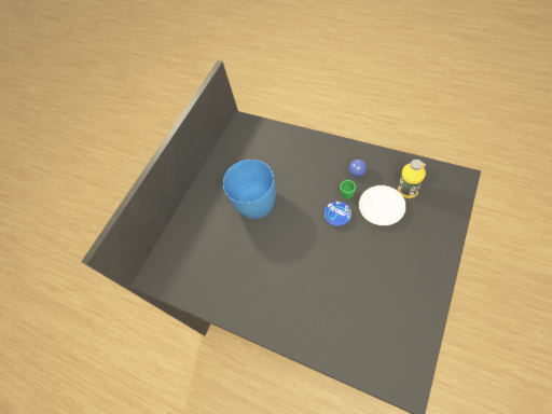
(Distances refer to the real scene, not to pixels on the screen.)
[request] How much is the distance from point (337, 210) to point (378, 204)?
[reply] Roughly 0.127m.
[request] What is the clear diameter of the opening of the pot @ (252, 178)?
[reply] Roughly 0.150m.
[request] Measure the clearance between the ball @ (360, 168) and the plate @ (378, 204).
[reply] Roughly 0.050m.
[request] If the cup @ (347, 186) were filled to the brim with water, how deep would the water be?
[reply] Roughly 0.039m.
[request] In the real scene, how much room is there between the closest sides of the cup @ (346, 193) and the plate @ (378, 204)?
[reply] Roughly 0.024m.
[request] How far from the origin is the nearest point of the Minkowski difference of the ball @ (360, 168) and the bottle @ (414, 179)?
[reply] Roughly 0.107m.
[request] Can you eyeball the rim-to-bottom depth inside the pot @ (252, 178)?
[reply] Roughly 0.130m.
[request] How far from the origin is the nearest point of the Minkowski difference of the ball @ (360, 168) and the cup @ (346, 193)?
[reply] Roughly 0.035m.
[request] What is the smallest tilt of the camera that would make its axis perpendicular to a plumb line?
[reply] Roughly 60°.
